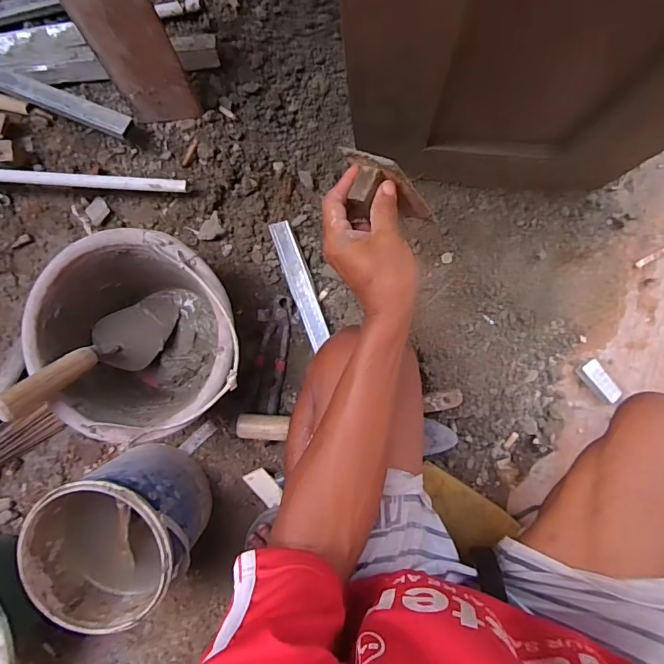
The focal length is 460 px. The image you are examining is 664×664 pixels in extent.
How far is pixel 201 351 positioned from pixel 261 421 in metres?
0.135

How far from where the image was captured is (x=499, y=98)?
0.499m

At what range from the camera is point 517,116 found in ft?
1.731

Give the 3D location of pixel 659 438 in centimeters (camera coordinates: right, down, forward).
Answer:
(32.4, 10.6, 47.1)

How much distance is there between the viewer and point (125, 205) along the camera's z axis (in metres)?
0.679

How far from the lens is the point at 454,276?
0.712 m

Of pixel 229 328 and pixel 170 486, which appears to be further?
pixel 170 486

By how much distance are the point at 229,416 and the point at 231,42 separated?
0.550 metres

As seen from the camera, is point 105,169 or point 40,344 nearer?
point 40,344

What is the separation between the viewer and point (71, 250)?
556mm

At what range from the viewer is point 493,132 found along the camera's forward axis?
56.4 cm

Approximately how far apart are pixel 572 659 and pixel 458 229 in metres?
0.558

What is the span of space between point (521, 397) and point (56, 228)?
75.5cm

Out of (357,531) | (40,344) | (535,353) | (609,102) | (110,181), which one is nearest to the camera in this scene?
(357,531)

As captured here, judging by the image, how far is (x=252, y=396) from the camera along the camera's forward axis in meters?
0.664

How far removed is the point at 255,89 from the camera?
0.678 m

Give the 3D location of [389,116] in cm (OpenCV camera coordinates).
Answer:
(6.3, -24.2, 53.0)

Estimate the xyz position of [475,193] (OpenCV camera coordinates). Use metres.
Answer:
(0.216, -0.209, 0.717)

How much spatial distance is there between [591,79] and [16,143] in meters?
0.744

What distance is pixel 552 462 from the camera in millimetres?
719

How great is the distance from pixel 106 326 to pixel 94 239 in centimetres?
13.9

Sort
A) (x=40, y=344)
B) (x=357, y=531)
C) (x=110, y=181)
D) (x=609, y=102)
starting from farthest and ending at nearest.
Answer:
1. (x=110, y=181)
2. (x=40, y=344)
3. (x=609, y=102)
4. (x=357, y=531)
